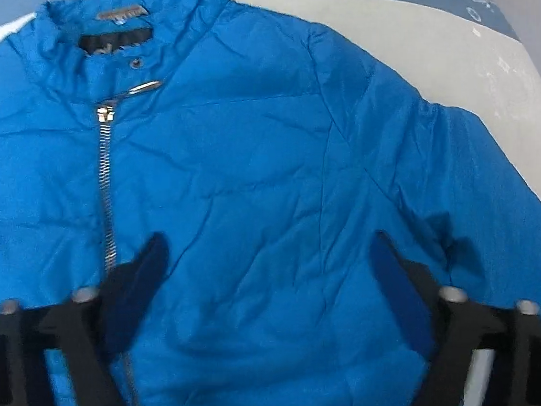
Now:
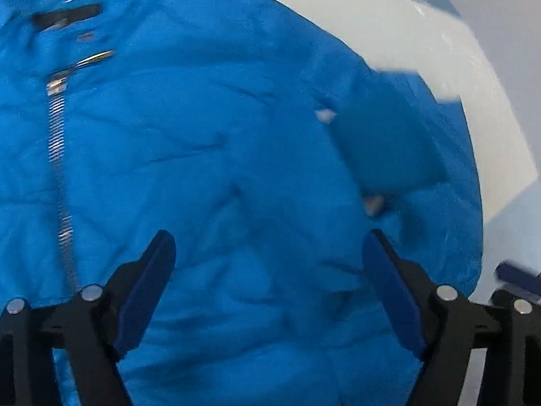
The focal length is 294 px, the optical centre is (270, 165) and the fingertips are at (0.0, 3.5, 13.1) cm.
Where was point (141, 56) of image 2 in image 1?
[192, 86]
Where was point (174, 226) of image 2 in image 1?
[216, 262]
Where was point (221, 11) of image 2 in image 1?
[274, 40]
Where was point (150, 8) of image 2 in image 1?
[201, 35]
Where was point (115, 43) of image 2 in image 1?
[166, 71]
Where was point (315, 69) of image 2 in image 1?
[370, 102]
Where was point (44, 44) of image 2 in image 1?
[93, 69]
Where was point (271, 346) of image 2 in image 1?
[299, 380]
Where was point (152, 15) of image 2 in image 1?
[203, 42]
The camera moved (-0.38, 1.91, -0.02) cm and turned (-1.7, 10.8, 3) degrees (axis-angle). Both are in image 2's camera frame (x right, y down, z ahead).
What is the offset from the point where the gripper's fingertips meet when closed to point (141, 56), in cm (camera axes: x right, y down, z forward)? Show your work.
Match in image 1: (192, 86)
Lens distortion: too large to triangulate
Depth by eye: about 18.3 cm
Right of the camera: about -9.1 cm
Down from the camera: about -7.7 cm
Offset = (right, down, depth) - fingertips = (-9.1, -7.7, 18.3) - (0.0, 3.5, 13.1) = (-9.1, -11.2, 5.2) cm
Is that point where the fingertips would close? no
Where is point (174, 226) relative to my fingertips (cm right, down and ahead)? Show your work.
Match in image 1: (216, 262)
Lens distortion: small
Corrected for the turn = (216, 262) rotated by (1.7, -10.8, -3) degrees = (162, 262)
Parallax in y = 262 - 226 = 36 px
Pixels from centre = 262 - 165 = 97 px
Depth = (focal length * move down - pixels from centre * move ahead) / parallax = (294 * 1.91 - 97 * (-0.02)) / 36 = (561.54 - (-1.94)) / 36 = 563.48 / 36 = 15.7 cm
Right of the camera: about -5.4 cm
Down from the camera: about 3.5 cm
Offset = (right, down, depth) - fingertips = (-5.4, 3.5, 15.7) - (0.0, 3.5, 13.1) = (-5.4, 0.0, 2.6) cm
Is that point where the fingertips would close? no
